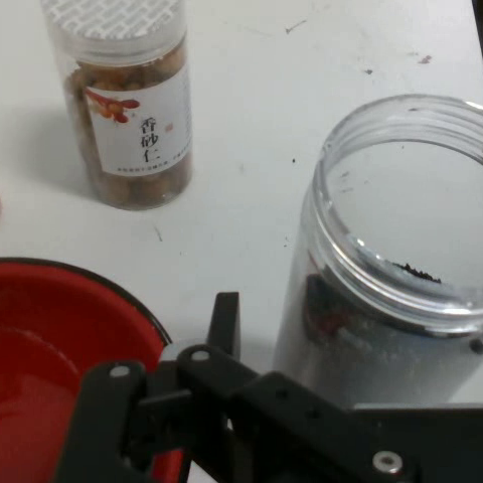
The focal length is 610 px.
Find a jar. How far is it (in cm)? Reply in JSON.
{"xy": [120, 49], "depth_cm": 26.3}
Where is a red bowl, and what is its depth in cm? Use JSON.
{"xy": [37, 321], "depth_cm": 26.6}
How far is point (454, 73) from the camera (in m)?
0.45
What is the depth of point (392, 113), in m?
0.16
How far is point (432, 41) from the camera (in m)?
0.47
